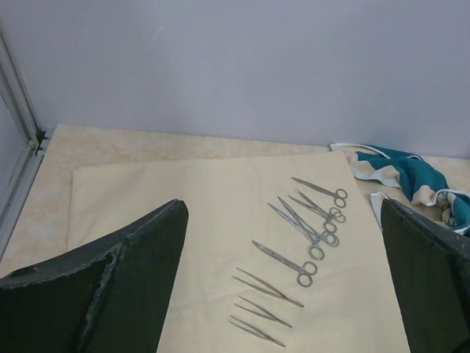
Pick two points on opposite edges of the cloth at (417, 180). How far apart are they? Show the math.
Physical size: about 10.0 cm
Edges: (408, 198), (427, 163)
Size in pixels = sqrt((427 - 408)^2 + (198 - 163)^2) = 40 px
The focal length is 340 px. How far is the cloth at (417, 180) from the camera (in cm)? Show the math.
Depth = focal length * physical size / size in pixels = 340 * 10.0 / 40 = 85.0 cm
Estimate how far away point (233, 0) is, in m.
0.567
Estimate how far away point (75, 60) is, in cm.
61.1
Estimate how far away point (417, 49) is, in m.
0.696
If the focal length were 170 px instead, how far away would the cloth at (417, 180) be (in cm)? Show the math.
Depth = focal length * physical size / size in pixels = 170 * 10.0 / 40 = 42.5 cm
